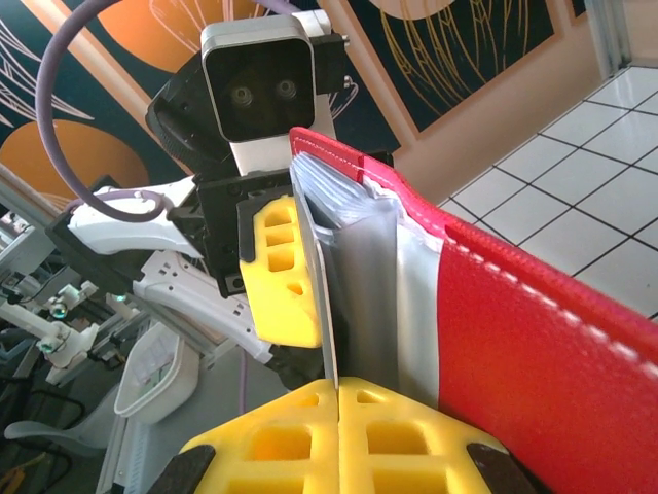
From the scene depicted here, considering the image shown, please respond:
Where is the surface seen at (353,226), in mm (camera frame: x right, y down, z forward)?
(5, -5, 85)

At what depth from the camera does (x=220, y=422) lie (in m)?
0.722

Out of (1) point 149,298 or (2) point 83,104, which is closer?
(1) point 149,298

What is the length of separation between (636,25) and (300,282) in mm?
918

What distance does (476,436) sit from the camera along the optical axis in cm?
6.4

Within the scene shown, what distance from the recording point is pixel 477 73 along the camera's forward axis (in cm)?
75.8

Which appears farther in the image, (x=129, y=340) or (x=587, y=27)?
(x=129, y=340)

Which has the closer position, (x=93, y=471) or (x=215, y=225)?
(x=215, y=225)

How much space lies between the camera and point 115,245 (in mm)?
451

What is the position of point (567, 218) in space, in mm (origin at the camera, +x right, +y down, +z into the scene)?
(347, -47, 587)

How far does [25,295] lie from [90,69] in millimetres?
517

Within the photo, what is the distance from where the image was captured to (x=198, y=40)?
62.8 cm

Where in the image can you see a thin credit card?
(320, 298)

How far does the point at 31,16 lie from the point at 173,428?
0.718 meters

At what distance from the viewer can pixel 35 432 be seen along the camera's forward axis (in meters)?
1.212

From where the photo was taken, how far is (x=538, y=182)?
0.672m

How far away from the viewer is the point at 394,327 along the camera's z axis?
0.284 ft

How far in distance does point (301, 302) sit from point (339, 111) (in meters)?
0.659

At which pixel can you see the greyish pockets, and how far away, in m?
[375, 278], 0.085 m
